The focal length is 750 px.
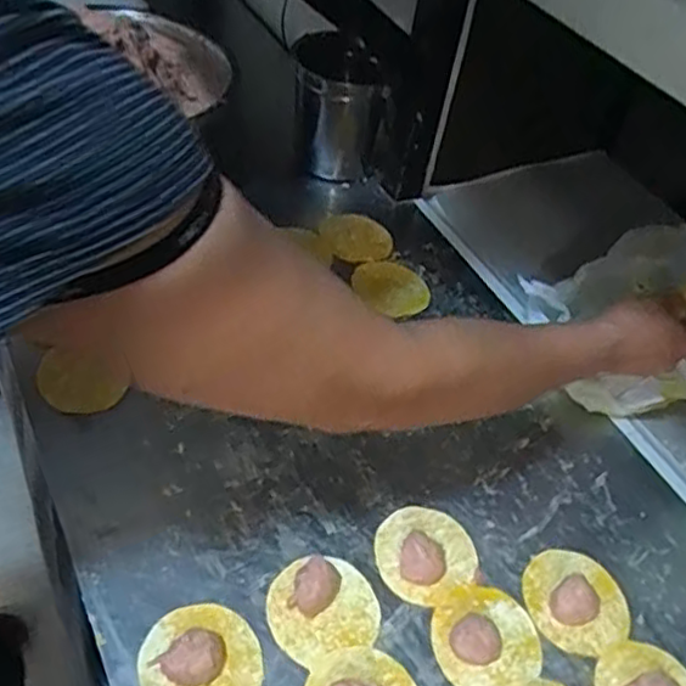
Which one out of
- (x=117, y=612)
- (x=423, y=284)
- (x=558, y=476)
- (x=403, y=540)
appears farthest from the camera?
(x=423, y=284)

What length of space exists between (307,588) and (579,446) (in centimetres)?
29.1

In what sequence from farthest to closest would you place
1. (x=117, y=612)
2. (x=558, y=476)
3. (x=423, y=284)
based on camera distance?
(x=423, y=284) → (x=558, y=476) → (x=117, y=612)

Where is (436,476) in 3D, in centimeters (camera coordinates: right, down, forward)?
(7.8, 11.1, 63.2)

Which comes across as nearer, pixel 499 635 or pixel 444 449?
pixel 499 635

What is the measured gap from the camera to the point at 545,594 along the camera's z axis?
1.874 ft

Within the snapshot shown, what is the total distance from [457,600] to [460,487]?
10.1cm

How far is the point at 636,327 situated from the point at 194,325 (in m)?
0.385

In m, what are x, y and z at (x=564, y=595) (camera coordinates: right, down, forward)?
(0.165, 0.187, 0.561)

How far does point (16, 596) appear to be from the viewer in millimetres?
1263

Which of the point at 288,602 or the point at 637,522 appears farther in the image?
the point at 637,522

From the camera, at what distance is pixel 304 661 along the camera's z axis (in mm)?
514

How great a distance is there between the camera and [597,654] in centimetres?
54.5

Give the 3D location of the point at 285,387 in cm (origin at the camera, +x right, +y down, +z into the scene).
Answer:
(-3.0, 2.3, 39.3)

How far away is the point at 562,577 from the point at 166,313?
402 mm

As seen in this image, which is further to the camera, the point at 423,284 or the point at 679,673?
the point at 423,284

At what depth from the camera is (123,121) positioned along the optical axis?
0.318 metres

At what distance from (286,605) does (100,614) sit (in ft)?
0.421

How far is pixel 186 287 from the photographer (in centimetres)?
32.5

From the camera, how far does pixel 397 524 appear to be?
59.5 cm

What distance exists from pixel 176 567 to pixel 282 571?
0.253 feet

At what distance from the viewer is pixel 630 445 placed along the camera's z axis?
27.16 inches

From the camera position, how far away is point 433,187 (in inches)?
36.63
